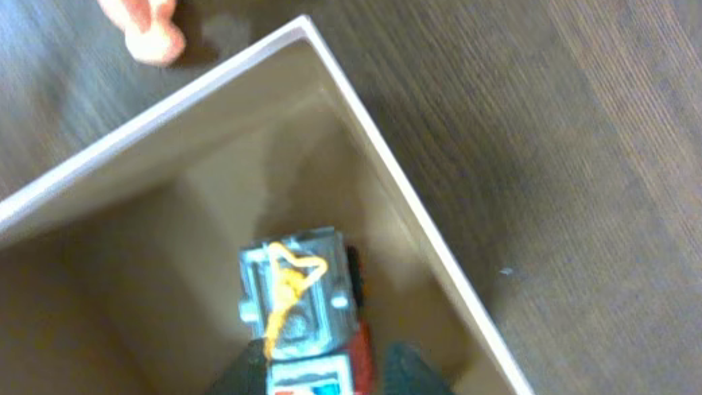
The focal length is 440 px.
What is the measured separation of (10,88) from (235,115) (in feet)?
0.515

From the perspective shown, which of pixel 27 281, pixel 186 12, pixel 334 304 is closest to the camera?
pixel 334 304

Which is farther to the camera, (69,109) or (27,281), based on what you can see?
(69,109)

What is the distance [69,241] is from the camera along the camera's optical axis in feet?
0.826

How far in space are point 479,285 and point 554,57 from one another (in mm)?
138

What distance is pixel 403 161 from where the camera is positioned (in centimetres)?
25.7

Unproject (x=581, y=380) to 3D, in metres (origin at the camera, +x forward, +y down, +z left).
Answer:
(0.262, 0.108, -0.136)

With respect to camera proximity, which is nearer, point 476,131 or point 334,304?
point 334,304

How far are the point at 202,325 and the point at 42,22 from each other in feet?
0.675

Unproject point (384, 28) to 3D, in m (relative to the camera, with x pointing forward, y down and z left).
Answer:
(0.255, -0.097, -0.019)

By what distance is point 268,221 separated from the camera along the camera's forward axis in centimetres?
25.7

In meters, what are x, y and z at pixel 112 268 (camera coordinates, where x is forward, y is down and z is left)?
(0.256, 0.043, 0.144)

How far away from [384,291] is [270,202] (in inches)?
3.36

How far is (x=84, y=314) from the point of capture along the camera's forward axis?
0.247 m

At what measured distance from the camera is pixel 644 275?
0.261 m

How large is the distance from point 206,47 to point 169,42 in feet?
0.075

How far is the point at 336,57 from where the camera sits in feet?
0.837

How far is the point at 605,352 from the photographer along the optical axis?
26.2cm

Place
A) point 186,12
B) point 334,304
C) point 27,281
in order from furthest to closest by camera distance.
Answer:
1. point 186,12
2. point 27,281
3. point 334,304

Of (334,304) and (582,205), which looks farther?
(582,205)

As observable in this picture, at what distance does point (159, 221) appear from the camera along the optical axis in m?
0.256

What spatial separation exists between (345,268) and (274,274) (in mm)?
33

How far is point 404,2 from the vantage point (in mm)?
254
